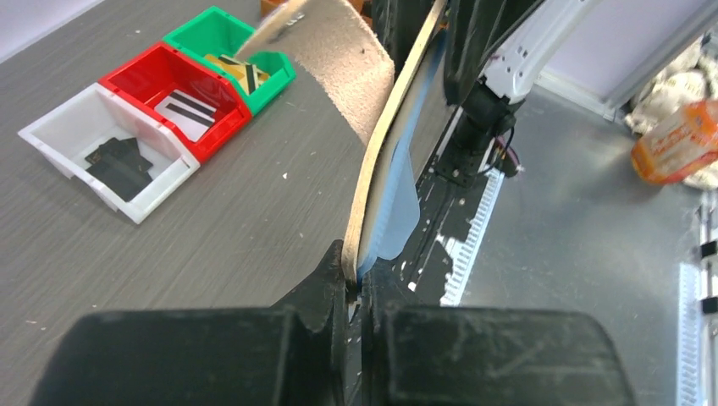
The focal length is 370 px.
Q: Please compute the straight-line distance between the white bin at pixel (96,117) and the green bin at pixel (212,34). [millimeters] Reply in plain English.
A: Somewhere around 245 millimetres.
Q: Which is further into the scene, the white bin at pixel (96,117) or the green bin at pixel (212,34)? Reply in plain English.
A: Probably the green bin.
Q: What would a ruler say the white bin at pixel (96,117) is, lengthwise, in millimeters? Reply in plain English.
A: Somewhere around 189 millimetres.
